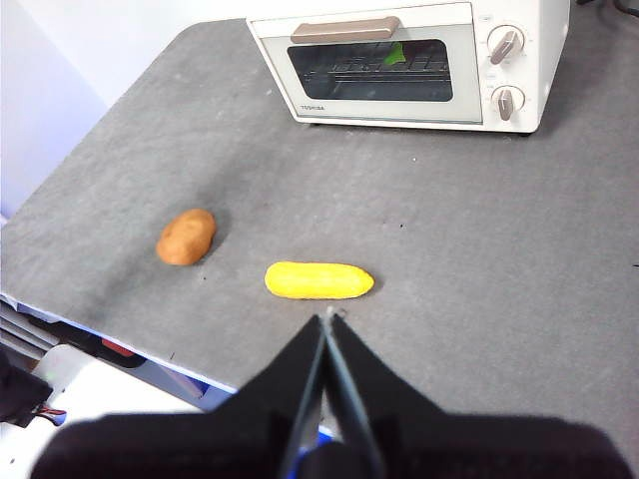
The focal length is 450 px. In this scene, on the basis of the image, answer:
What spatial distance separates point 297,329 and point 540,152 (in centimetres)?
37.0

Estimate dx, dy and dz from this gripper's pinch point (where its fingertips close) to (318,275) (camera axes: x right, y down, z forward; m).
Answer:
(-0.011, 0.018, 0.383)

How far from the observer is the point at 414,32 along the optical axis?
50.4 centimetres

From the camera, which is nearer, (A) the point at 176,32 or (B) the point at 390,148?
(B) the point at 390,148

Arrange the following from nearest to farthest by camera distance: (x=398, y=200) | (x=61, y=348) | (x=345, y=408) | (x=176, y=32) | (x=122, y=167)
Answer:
(x=345, y=408)
(x=398, y=200)
(x=61, y=348)
(x=122, y=167)
(x=176, y=32)

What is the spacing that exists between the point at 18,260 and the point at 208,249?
389 millimetres

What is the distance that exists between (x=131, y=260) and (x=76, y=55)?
112.8 centimetres

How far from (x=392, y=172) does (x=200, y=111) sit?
17.83 inches

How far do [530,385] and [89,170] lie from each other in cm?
84.7

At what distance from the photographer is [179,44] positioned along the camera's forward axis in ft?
3.582

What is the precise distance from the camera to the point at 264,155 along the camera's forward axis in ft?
2.421

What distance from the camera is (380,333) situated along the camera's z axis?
49.1 centimetres

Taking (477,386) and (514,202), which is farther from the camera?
(514,202)

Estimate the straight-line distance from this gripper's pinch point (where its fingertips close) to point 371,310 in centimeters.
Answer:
38.4

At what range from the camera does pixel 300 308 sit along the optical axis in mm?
543

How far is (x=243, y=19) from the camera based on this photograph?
1.058m

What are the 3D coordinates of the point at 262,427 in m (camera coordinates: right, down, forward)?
(-0.008, 0.023, 0.055)

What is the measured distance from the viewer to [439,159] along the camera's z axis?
0.608 meters

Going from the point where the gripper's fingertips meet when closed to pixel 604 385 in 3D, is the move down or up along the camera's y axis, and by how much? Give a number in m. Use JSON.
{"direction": "down", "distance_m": 0.103}

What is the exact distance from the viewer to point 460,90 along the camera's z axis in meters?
0.544

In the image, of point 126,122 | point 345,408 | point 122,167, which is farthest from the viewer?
point 126,122

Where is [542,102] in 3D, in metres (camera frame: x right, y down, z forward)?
(0.256, -0.162, 0.540)

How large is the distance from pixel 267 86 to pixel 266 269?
1.383 feet

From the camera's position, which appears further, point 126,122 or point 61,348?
point 126,122

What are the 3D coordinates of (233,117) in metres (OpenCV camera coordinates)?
(-0.174, -0.223, 0.830)

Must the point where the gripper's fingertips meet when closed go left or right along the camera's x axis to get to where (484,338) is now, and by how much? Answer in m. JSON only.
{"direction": "right", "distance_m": 0.157}

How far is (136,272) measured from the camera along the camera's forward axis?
0.673m
